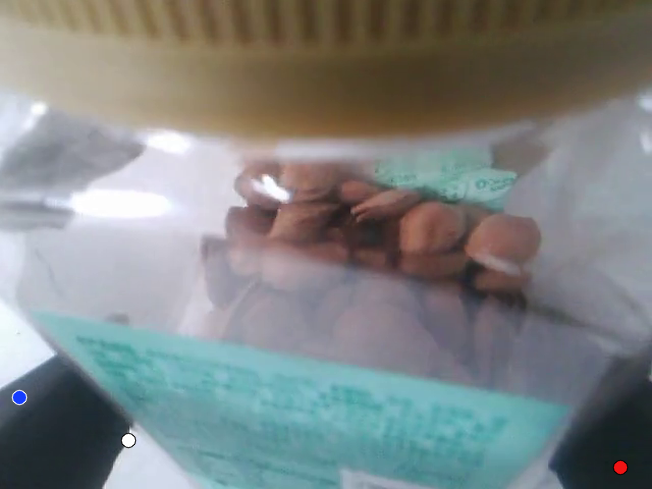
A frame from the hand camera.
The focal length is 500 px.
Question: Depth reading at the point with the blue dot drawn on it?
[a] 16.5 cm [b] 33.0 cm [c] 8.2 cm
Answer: [c] 8.2 cm

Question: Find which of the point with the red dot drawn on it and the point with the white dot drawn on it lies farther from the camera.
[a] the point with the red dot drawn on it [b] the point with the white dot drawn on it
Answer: [b] the point with the white dot drawn on it

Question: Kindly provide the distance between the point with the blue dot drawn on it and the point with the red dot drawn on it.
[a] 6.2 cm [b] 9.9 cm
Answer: [b] 9.9 cm

